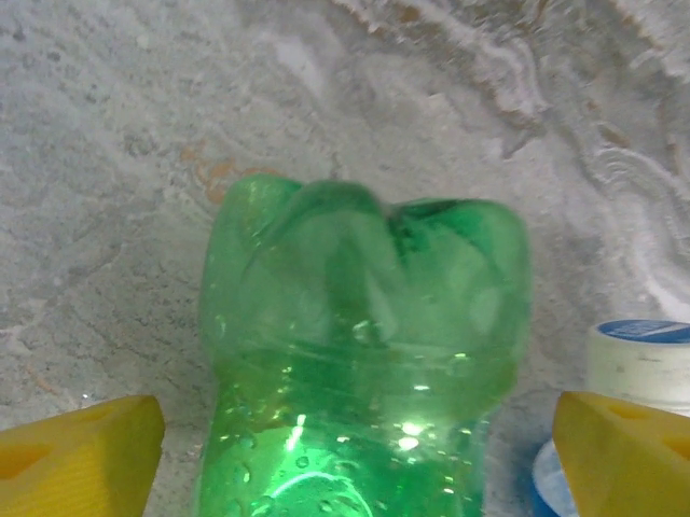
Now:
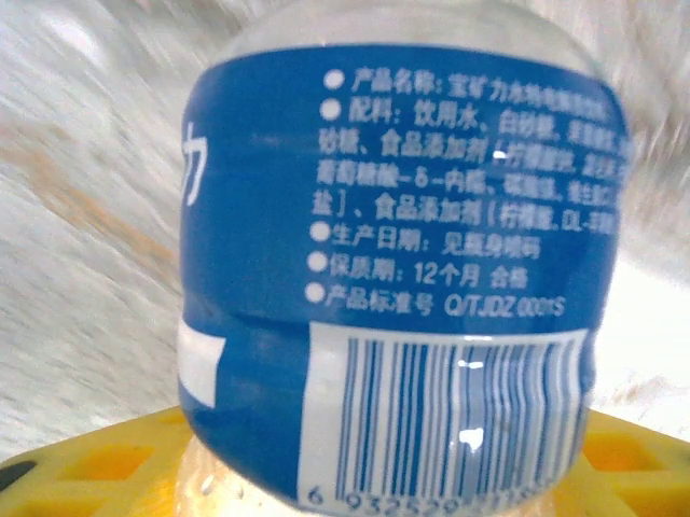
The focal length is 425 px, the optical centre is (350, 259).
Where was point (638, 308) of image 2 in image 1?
out of view
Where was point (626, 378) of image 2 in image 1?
out of view
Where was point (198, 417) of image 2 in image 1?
on the gripper
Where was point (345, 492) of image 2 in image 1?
out of view
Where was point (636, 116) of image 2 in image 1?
out of view
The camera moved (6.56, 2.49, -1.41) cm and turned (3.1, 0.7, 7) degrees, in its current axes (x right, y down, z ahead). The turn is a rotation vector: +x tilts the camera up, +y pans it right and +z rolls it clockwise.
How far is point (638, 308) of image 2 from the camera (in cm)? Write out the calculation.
Match in image 1: out of view, so can't triangulate
Depth by eye ≈ 18.5 cm
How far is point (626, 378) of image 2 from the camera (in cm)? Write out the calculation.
Match in image 1: out of view, so can't triangulate
Depth by eye ≈ 18.1 cm
